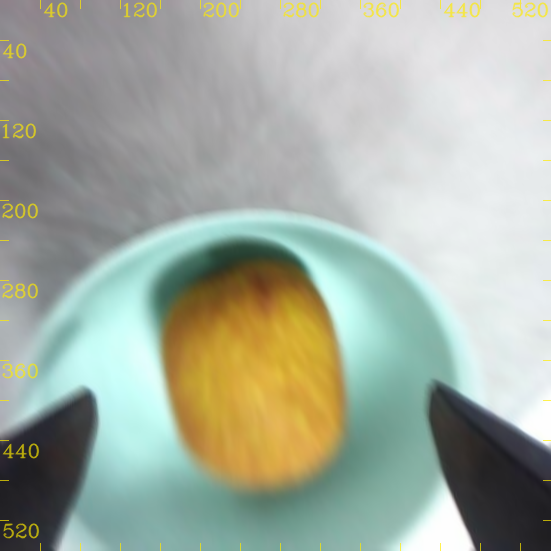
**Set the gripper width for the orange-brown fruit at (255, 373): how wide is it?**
5.2 cm.

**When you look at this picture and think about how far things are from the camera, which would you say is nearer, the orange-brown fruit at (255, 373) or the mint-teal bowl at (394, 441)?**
The orange-brown fruit.

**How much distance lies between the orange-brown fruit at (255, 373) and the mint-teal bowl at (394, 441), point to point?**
8.2 cm.

